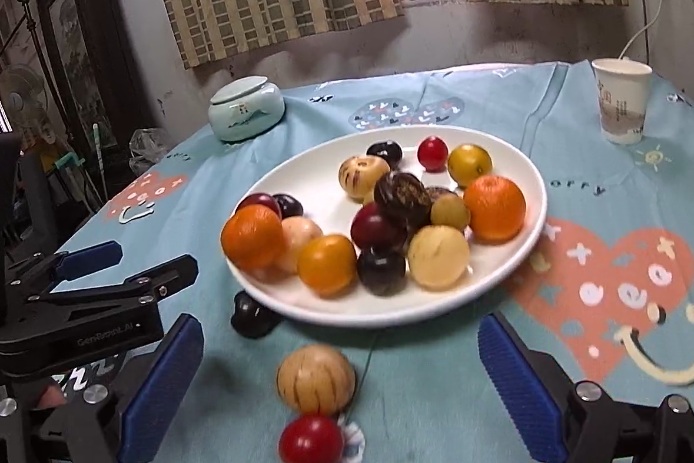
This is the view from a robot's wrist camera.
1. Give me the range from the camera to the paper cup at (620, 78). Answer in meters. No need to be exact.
0.27
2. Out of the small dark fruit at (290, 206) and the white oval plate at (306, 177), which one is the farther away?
white oval plate
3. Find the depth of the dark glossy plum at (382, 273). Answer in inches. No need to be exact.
9
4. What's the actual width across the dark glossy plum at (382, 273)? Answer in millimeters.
30
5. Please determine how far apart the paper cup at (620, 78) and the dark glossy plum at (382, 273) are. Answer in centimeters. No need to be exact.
31
